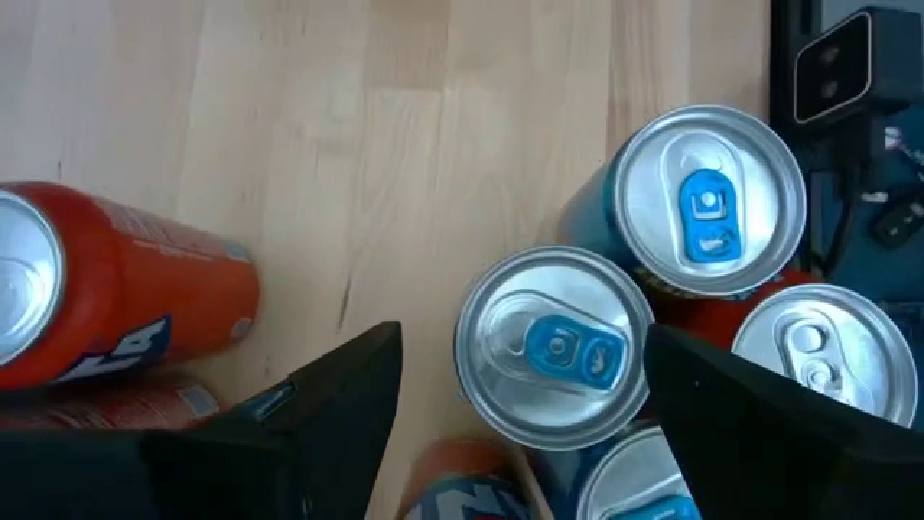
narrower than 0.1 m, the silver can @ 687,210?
Yes
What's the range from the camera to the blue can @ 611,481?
11.7 cm
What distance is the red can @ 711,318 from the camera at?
14.1 cm
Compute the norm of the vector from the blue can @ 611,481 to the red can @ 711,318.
5.9 cm
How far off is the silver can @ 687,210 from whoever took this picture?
12.3 cm
